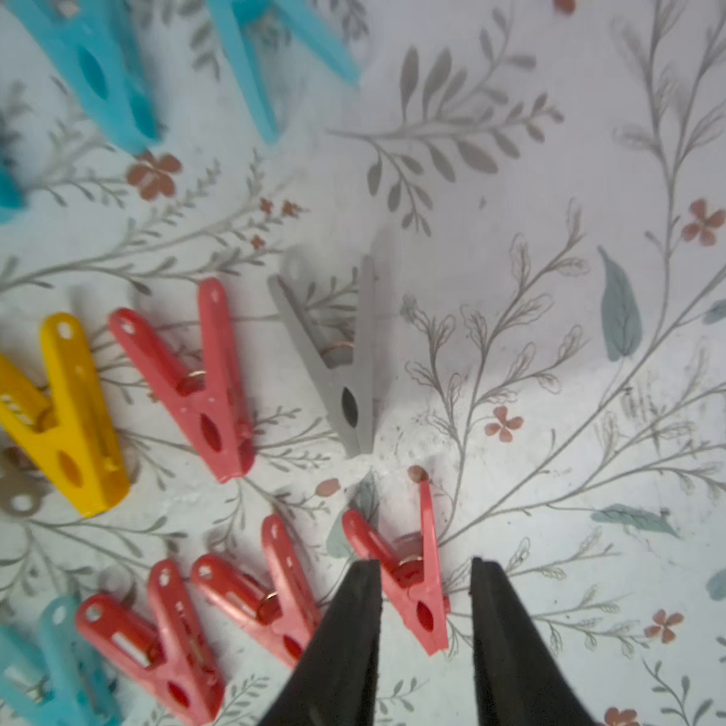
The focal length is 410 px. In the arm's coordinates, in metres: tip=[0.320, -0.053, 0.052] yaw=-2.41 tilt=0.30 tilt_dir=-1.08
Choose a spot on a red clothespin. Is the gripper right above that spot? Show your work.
Red clothespin: pixel (415, 591)
Where the gripper would land: (416, 492)
Offset right in the picture ~ -0.001 m
Offset up in the picture ~ -0.029 m
Picture right, in the arm's axes = (cos(yaw), sin(yaw)) = (cos(-2.41), sin(-2.41)) = (-0.744, -0.668)
Picture up, in the arm's axes = (-sin(yaw), cos(yaw)) = (0.668, -0.744)
Move = offset right * picture right + offset up * picture up = -0.001 * (-0.744, -0.668) + (-0.029) * (0.668, -0.744) = (-0.019, 0.022) m
Goal = tip + move = (0.320, -0.053) + (-0.019, 0.022) = (0.301, -0.031) m
Distance to move = sqrt((-0.019)**2 + 0.022**2) = 0.029 m
Lined up (within 0.02 m)? 0.029 >= 0.02, so no
